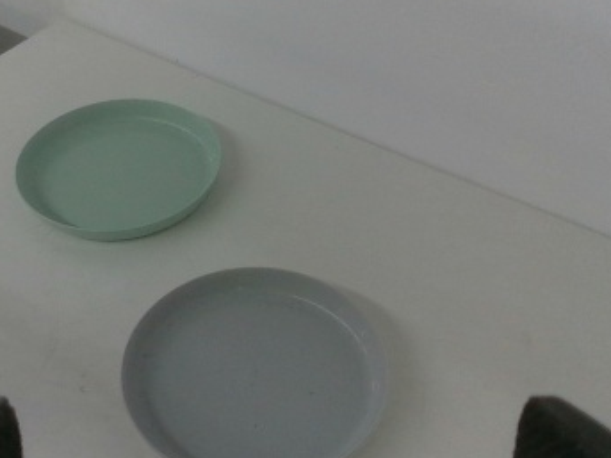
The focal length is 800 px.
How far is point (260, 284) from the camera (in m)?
0.622
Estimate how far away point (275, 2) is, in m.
0.735
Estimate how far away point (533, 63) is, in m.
0.608
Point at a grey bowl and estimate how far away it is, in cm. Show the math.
Pixel: (253, 366)
Edge pixels: (123, 378), (383, 378)
Span in the image = 383 - 123 = 260 px
Real span ≈ 18.1 cm
Depth = focal length × real span / span in the image = 800 × 18.1 / 260 = 55.7 cm
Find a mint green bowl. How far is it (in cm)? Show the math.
Pixel: (120, 164)
Edge pixels: (16, 170), (218, 170)
Span in the image = 218 - 16 = 202 px
Real span ≈ 17.9 cm
Depth = focal length × real span / span in the image = 800 × 17.9 / 202 = 70.9 cm
